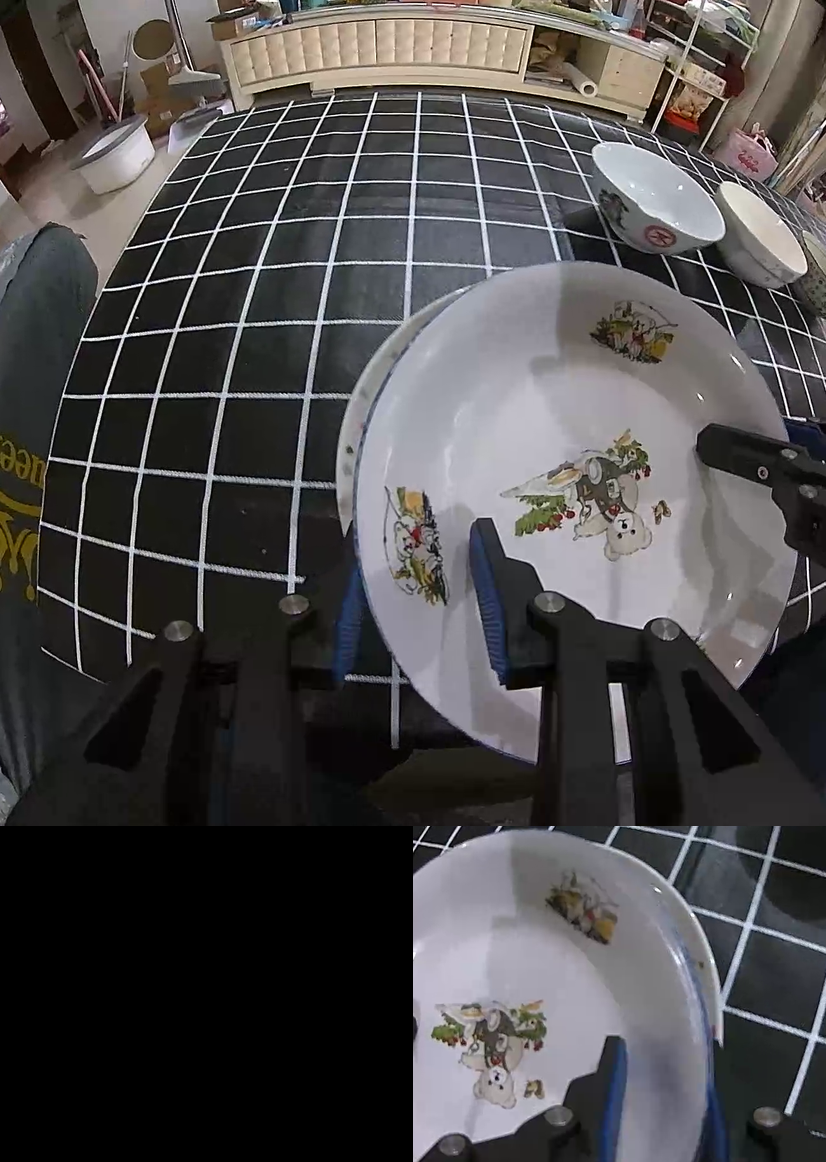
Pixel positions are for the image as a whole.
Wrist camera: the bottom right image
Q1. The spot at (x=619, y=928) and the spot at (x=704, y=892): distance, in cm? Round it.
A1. 9 cm

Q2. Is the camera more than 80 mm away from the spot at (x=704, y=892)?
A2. Yes

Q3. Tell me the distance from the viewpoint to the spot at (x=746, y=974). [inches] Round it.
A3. 7 in

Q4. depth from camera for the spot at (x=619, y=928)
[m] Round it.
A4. 0.12 m

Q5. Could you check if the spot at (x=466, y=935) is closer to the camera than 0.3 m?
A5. Yes

